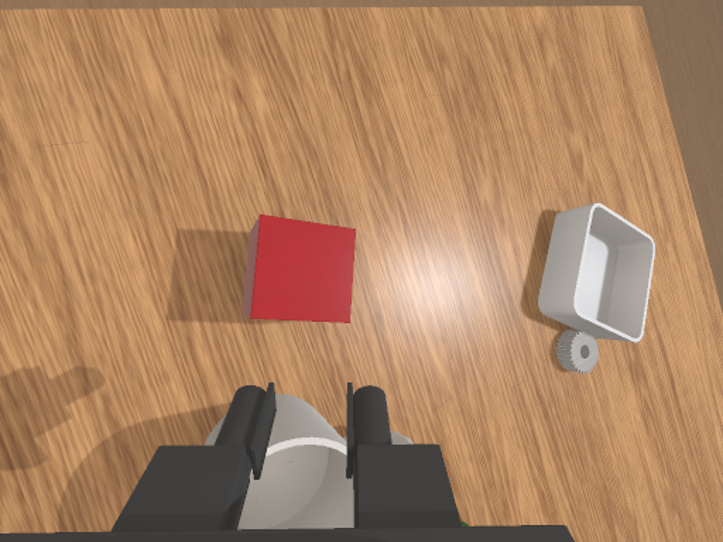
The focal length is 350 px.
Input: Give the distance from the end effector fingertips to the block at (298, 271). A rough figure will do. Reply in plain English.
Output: That's about 8 centimetres.
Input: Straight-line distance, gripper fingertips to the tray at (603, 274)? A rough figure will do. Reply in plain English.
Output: I estimate 35 centimetres.
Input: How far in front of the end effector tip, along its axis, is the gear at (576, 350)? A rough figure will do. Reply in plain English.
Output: 16 centimetres forward.
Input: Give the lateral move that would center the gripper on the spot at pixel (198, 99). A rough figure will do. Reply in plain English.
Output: My estimate is 8 centimetres to the left.
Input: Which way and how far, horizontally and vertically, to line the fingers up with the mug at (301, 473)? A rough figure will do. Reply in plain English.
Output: Jog 2 centimetres to the left and 12 centimetres down.
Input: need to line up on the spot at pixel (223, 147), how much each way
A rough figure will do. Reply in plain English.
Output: 6 centimetres to the left and 6 centimetres up in the gripper's own frame.
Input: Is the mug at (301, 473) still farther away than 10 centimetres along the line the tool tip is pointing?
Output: No.
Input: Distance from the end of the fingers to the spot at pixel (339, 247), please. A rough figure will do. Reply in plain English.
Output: I estimate 9 centimetres.
